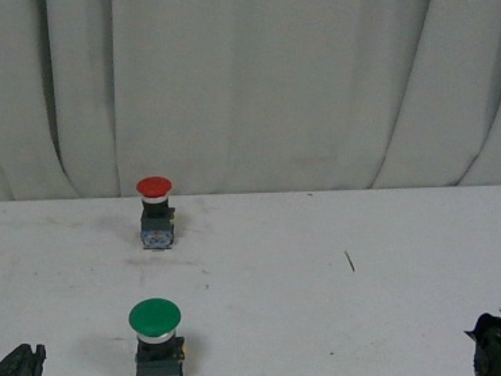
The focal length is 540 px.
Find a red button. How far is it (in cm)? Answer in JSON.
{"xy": [152, 186], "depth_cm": 57.5}
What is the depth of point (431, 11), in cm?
55.6
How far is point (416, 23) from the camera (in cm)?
58.1
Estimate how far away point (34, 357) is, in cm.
10.1
